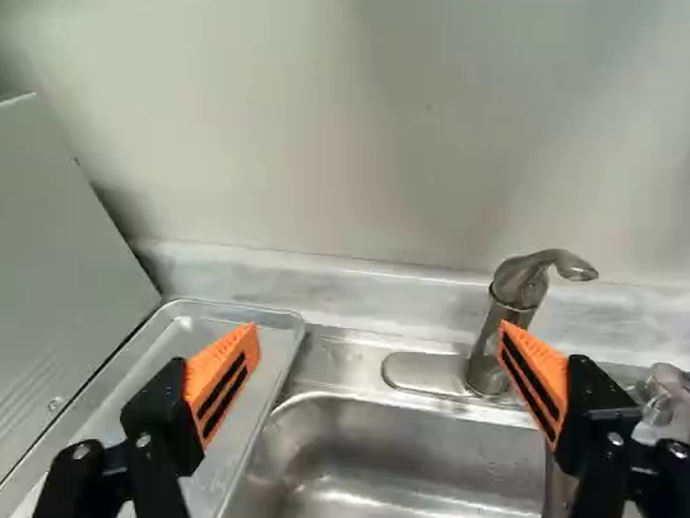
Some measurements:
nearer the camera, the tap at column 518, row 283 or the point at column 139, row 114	the tap at column 518, row 283
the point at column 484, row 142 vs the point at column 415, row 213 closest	the point at column 484, row 142
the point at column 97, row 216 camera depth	36.5cm
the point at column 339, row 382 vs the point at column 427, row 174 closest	the point at column 427, row 174
